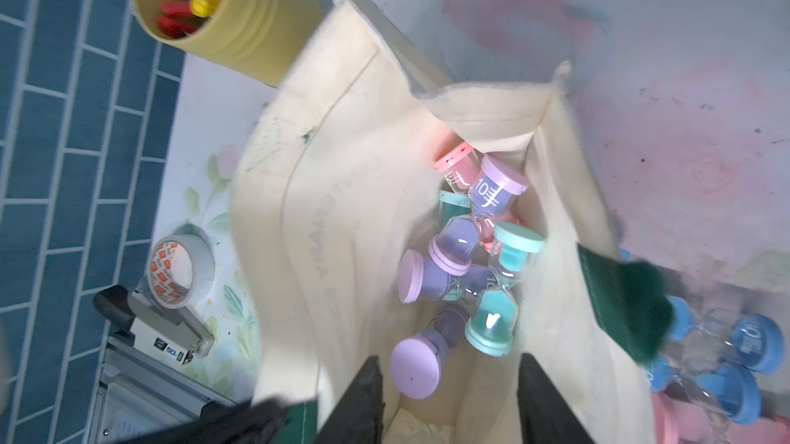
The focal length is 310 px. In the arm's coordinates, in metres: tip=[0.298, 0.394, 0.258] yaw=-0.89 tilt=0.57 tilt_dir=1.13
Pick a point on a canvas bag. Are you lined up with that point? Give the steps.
Canvas bag: pixel (337, 180)
Where the gripper would land: (497, 260)
Error right in the picture ≈ -0.086 m
Error up in the picture ≈ 0.057 m
Picture right, in the arm's axes = (cos(yaw), sin(yaw)) = (cos(-0.89), sin(-0.89)) = (0.629, -0.777)
Picture up, in the arm's axes = (-sin(yaw), cos(yaw)) = (0.777, 0.629)
Move = error right · picture right + error up · picture up = -0.086 · (0.629, -0.777) + 0.057 · (0.777, 0.629) = (-0.010, 0.103) m
New position = tip + move = (0.298, 0.394) + (-0.010, 0.103) = (0.288, 0.497) m
Distance to move = √((-0.010)² + 0.103²) = 0.103 m
Lined up (within 0.02 m)? 0.103 ≥ 0.02, so no
